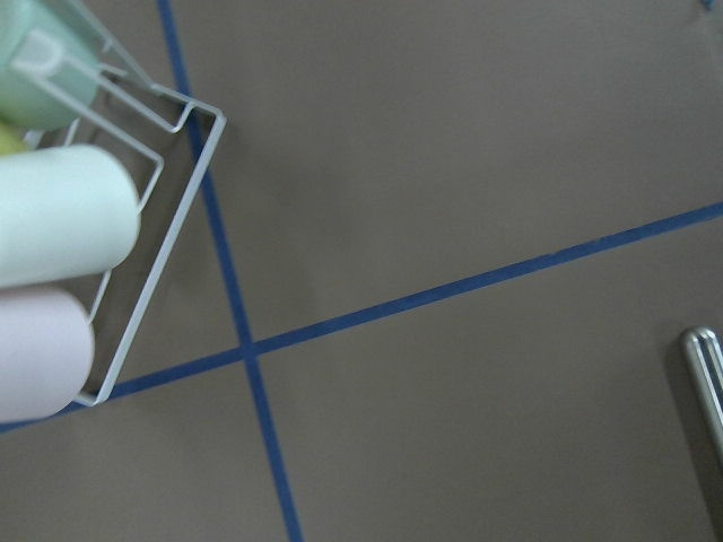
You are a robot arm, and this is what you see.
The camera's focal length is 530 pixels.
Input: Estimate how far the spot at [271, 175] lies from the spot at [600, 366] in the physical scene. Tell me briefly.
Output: From the spot at [600, 366] to the spot at [271, 175] it is 281 mm.
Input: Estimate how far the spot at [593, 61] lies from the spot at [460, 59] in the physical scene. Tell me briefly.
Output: From the spot at [460, 59] to the spot at [593, 61] it is 101 mm.
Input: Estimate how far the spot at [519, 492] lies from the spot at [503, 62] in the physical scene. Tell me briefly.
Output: From the spot at [503, 62] to the spot at [519, 492] it is 320 mm.
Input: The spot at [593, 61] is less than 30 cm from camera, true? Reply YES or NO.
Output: NO
